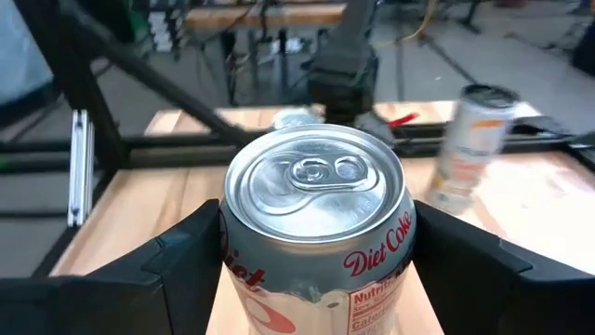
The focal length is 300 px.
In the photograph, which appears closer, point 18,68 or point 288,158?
point 288,158

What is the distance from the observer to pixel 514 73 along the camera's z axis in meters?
2.647

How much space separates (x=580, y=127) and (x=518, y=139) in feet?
6.861

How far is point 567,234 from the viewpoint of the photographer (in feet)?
1.187

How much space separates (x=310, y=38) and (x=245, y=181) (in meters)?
3.111

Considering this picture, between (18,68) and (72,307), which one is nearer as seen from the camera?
(72,307)

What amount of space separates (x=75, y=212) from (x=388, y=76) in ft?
8.826

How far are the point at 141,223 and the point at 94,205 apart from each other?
8.8 centimetres

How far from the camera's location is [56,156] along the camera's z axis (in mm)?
491

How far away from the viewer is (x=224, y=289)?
32.0 centimetres

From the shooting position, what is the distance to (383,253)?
0.077 m

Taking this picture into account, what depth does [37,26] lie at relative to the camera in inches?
13.16

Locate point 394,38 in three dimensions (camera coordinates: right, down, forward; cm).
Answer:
(113.7, -144.9, 345.6)

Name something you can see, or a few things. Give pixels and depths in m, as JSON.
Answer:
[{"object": "silver Diet Coke can", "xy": [316, 214], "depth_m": 0.078}]

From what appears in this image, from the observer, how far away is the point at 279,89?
85.45 inches

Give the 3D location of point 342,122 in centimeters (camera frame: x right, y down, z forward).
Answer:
(6.9, -6.3, 44.8)

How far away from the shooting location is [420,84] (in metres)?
2.547

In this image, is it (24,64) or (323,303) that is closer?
(323,303)
